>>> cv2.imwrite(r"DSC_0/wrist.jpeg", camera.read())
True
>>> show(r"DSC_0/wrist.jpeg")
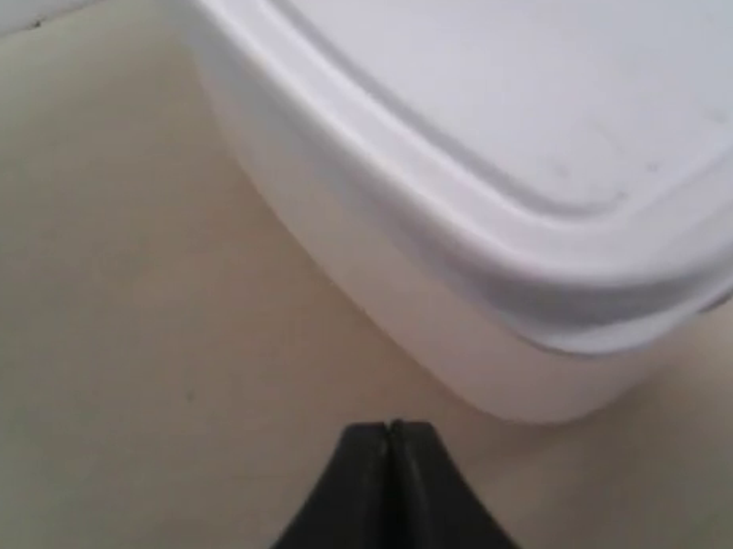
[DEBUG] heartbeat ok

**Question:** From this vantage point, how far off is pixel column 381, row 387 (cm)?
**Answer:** 16.7 cm.

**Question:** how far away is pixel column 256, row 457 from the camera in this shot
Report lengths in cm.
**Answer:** 16.1 cm.

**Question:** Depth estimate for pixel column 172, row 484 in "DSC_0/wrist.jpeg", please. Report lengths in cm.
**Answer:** 15.9 cm.

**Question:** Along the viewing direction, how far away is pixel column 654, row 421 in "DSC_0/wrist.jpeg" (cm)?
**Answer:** 16.0 cm.

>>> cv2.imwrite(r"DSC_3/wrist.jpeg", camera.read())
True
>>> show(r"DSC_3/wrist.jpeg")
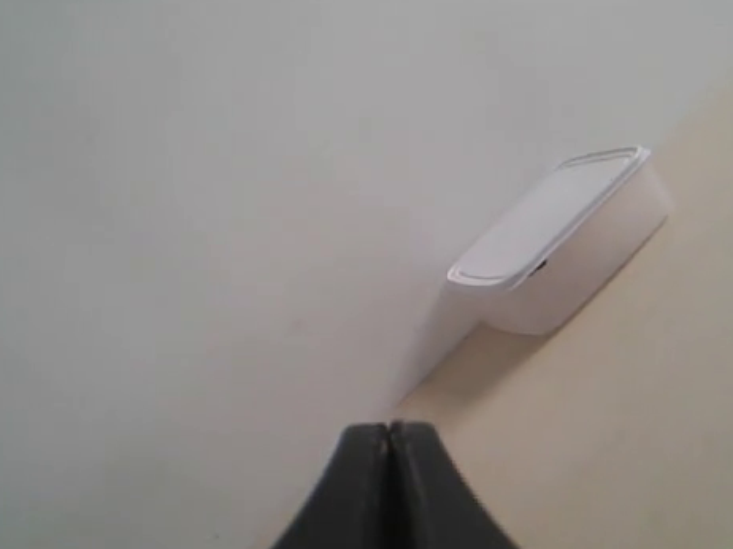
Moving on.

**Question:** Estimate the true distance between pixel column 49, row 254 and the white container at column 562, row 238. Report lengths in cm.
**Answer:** 40.6 cm.

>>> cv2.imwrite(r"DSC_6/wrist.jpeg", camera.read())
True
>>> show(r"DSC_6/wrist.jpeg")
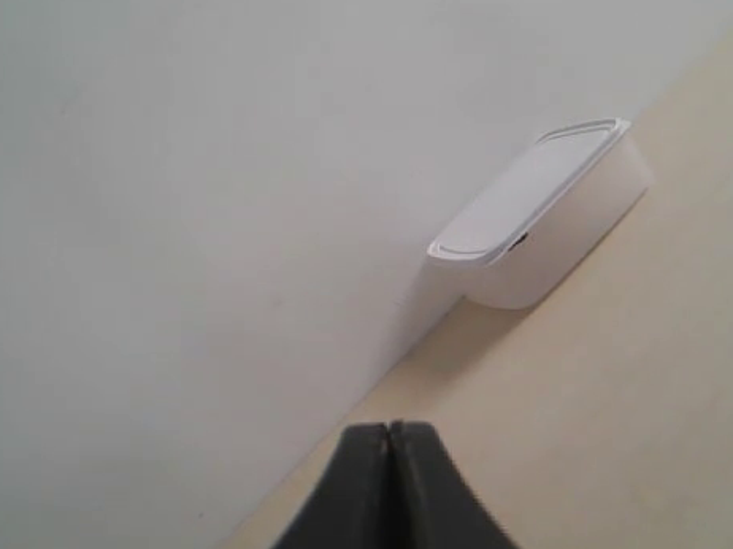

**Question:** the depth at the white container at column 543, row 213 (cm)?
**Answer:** 61.9 cm.

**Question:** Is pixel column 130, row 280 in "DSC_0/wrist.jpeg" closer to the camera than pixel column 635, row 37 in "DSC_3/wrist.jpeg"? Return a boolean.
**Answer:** True

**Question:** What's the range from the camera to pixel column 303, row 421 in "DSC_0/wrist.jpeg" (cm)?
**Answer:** 16.4 cm.

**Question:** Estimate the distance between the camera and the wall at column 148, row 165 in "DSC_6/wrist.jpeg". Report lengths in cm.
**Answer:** 64.0 cm.

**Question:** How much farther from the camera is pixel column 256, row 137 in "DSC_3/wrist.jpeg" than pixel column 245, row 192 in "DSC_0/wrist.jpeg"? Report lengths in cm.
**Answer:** 46.6 cm.

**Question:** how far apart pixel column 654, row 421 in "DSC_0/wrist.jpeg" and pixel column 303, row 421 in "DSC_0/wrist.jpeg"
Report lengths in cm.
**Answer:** 7.2 cm.

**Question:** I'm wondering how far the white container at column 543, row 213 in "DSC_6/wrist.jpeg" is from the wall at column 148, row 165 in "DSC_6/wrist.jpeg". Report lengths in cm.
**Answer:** 32.1 cm.

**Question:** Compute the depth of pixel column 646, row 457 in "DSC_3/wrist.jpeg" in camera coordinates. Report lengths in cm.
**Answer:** 44.5 cm.

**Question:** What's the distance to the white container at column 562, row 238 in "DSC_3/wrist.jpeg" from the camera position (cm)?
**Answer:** 62.1 cm.

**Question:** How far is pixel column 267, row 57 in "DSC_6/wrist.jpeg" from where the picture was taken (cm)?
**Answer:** 65.9 cm.

